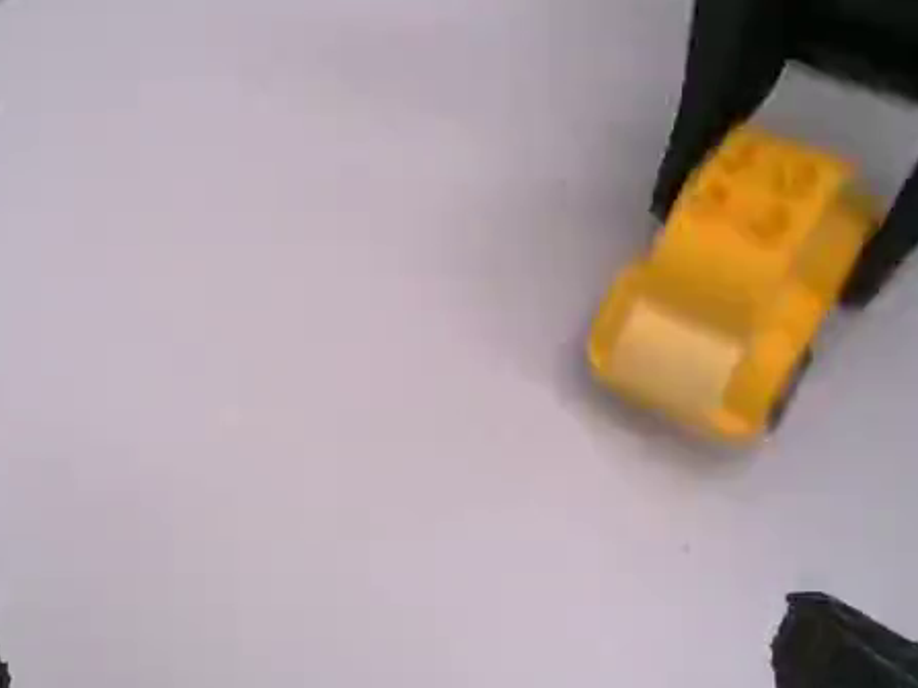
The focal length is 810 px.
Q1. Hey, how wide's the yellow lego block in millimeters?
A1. 48 mm

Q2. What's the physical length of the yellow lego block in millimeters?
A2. 83 mm

